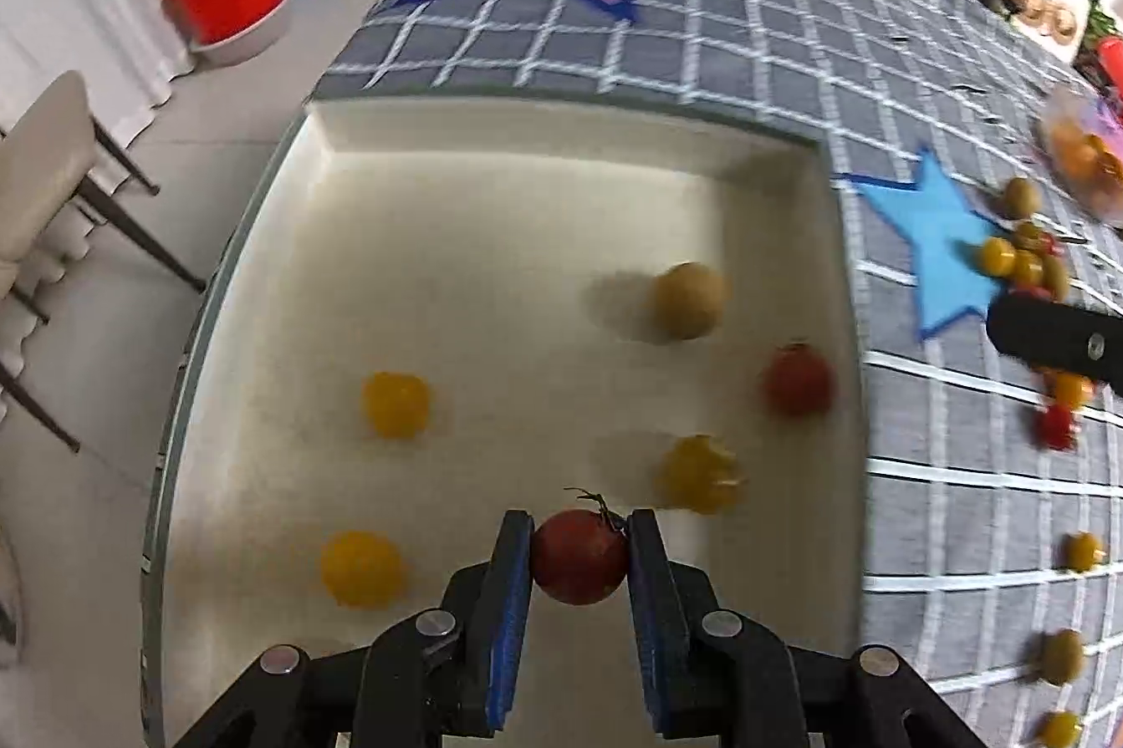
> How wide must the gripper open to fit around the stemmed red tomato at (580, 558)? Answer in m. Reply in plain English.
The stemmed red tomato at (580, 558) is roughly 0.025 meters across.
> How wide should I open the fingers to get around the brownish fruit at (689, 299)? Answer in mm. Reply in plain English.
In reality, the brownish fruit at (689, 299) is 24 millimeters wide.
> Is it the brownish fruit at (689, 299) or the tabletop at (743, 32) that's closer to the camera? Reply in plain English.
Weighing the brownish fruit at (689, 299) against the tabletop at (743, 32) for camera distance, the nearer is the brownish fruit.
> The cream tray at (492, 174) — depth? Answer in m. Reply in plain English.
The distance from the camera to the cream tray at (492, 174) is 0.195 meters.
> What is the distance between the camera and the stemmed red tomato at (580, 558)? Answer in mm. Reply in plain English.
From the lens, the stemmed red tomato at (580, 558) is about 110 millimeters away.
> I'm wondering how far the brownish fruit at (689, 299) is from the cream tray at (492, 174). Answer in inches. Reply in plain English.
Measured in 3D, the distance from the cream tray at (492, 174) to the brownish fruit at (689, 299) is 3.9 inches.
